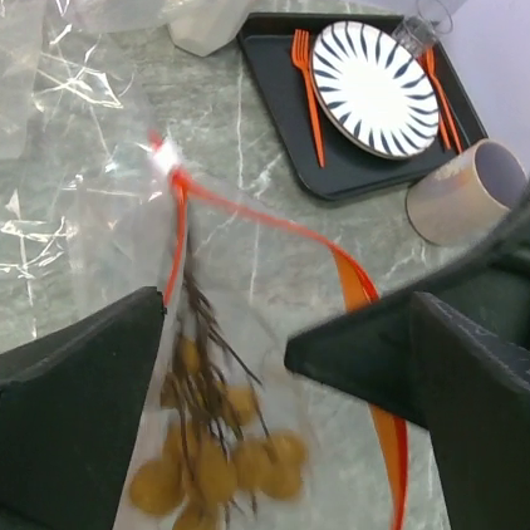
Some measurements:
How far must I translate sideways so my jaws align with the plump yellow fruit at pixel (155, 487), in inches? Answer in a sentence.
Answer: Centering the tool tip on the plump yellow fruit at pixel (155, 487) calls for a sideways translation of 4.3 in to the left.
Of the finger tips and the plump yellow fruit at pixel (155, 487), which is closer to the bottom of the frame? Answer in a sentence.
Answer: The plump yellow fruit at pixel (155, 487) is closer to the bottom edge than the finger tips.
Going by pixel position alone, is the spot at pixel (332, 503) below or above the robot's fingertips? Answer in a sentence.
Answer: In the frame, the spot at pixel (332, 503) is below the robot's fingertips.
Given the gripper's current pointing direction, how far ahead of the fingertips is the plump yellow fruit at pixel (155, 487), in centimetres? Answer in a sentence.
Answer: Along the tool axis, the plump yellow fruit at pixel (155, 487) sits beyond the tool tip by 1.0 cm.
